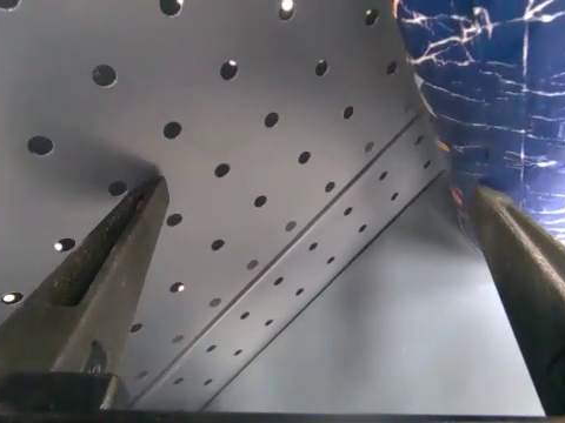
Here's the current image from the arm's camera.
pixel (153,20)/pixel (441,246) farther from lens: Pixel (441,246).
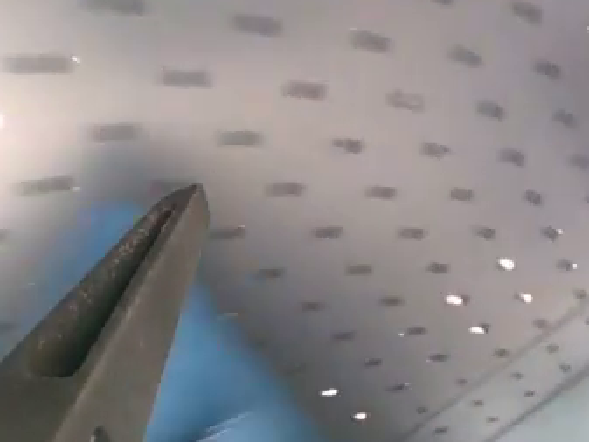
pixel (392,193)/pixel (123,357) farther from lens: Pixel (392,193).
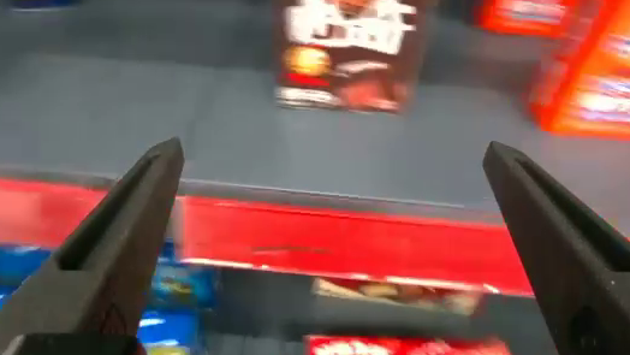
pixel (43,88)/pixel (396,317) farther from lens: Pixel (396,317).
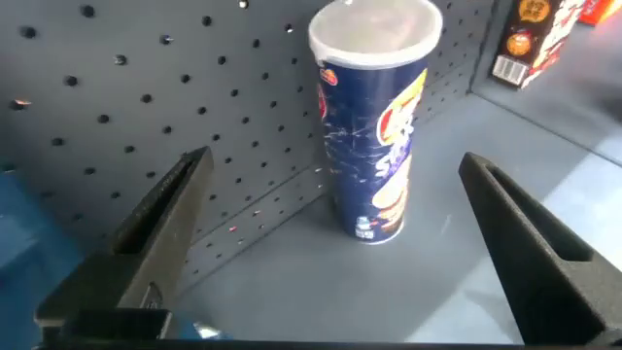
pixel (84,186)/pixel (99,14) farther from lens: Pixel (84,186).
